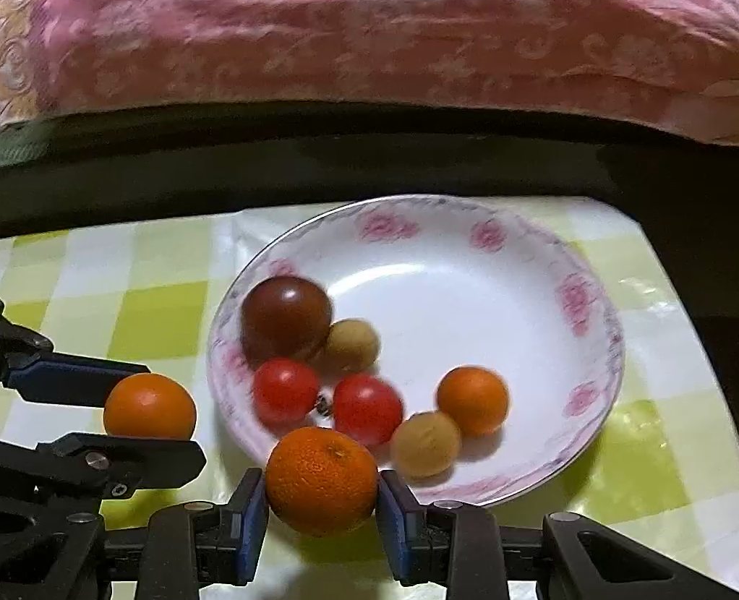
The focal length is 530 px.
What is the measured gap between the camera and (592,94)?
294 millimetres

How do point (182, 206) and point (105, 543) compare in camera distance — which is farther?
point (182, 206)

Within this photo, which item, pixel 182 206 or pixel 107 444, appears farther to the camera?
pixel 182 206

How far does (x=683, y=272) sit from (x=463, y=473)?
0.921 ft

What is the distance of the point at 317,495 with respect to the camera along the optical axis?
0.127 metres

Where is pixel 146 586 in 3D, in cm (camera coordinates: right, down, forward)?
(-3.1, 3.9, 6.2)

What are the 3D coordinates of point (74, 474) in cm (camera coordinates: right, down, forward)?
(-7.3, 4.2, 11.3)

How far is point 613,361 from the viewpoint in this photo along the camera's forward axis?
0.206 meters

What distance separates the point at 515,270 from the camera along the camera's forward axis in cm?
27.3

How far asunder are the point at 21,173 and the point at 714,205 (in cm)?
51.1

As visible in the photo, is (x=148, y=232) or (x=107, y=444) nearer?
(x=107, y=444)

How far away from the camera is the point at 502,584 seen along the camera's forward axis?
0.067 m

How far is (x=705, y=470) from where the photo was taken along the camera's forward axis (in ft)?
0.650

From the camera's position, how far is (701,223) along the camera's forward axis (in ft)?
1.108

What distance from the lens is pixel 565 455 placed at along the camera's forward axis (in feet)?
0.587

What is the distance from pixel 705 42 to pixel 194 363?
0.363 m

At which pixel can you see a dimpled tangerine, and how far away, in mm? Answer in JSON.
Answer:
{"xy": [320, 478], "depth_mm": 129}

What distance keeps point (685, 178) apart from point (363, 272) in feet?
0.770
